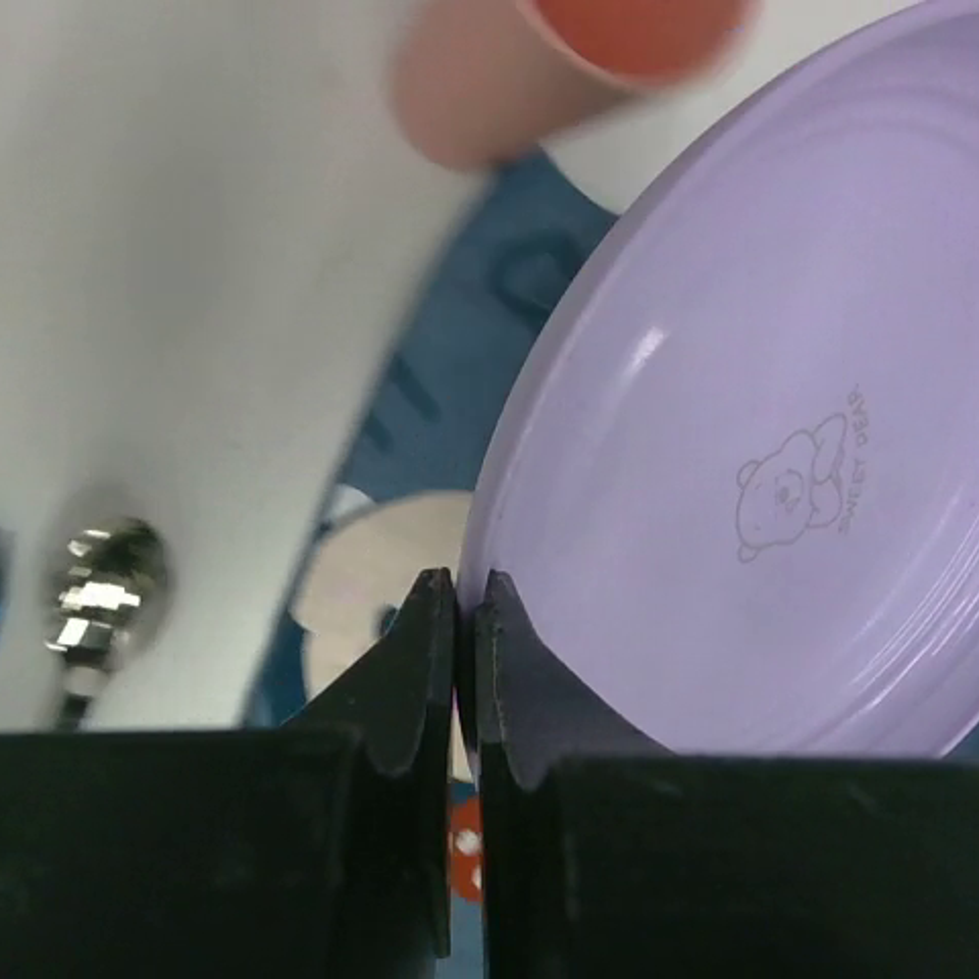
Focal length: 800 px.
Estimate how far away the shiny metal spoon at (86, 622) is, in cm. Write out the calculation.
Actual span ≈ 3.7 cm
Opposite edges: (47, 620), (157, 628)
Span in pixels = √((157 - 47)² + (628 - 620)²) = 110 px
Depth = focal length · actual span / span in pixels = 800 · 3.7 / 110 = 26.9 cm
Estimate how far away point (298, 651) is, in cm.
31.7
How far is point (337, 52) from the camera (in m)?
0.306
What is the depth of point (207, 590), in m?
0.303
